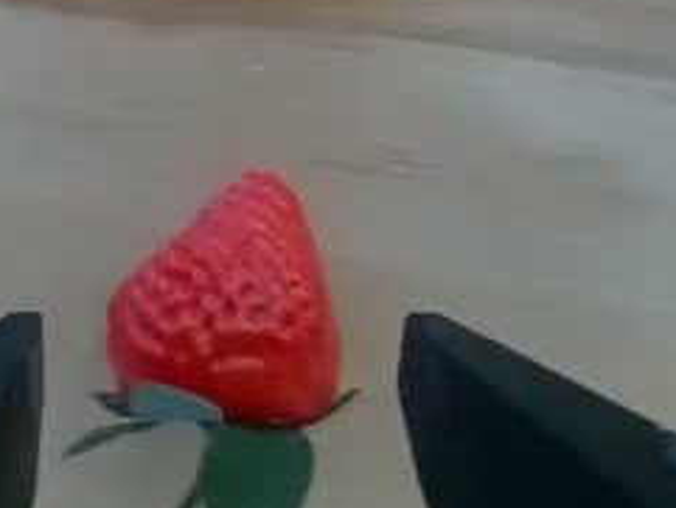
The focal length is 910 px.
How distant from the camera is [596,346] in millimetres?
145

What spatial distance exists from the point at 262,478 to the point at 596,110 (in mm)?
74

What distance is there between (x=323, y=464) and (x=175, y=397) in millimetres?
37

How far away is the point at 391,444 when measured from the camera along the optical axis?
0.145 meters

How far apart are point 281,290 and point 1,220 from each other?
46 mm

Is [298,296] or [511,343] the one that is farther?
[511,343]

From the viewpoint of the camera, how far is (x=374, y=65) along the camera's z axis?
0.132 meters

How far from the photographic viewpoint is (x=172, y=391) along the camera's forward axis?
4.58 inches

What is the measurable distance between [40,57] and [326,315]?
5.5 centimetres

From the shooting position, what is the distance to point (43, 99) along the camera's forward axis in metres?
0.128

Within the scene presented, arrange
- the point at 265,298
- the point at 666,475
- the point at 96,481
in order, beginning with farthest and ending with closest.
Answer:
the point at 96,481
the point at 265,298
the point at 666,475

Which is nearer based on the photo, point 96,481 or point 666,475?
point 666,475

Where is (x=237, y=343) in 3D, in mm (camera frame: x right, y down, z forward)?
(-13, 11, 115)

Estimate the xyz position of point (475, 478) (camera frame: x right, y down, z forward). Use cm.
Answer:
(1.3, 2.1, 9.3)

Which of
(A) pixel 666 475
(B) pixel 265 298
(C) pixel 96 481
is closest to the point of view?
(A) pixel 666 475

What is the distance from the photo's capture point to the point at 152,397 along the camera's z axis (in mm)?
117

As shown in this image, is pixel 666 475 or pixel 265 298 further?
pixel 265 298

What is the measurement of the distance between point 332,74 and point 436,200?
24mm

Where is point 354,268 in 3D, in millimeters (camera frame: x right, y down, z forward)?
(2, 2, 138)

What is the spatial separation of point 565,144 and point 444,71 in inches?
0.79

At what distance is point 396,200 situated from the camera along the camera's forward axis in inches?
5.37

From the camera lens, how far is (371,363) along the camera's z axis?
0.142 m

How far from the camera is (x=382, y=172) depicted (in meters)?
0.135
